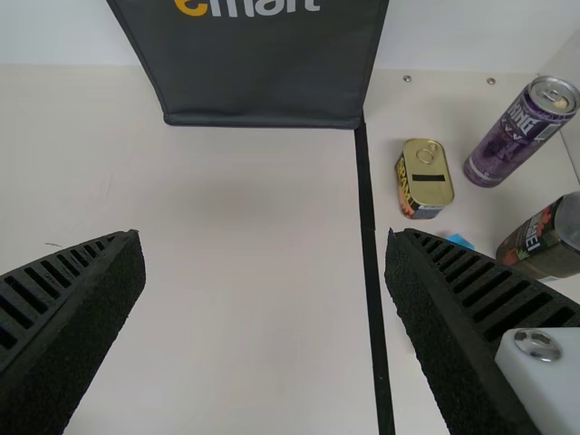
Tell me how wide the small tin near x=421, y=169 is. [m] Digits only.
0.06
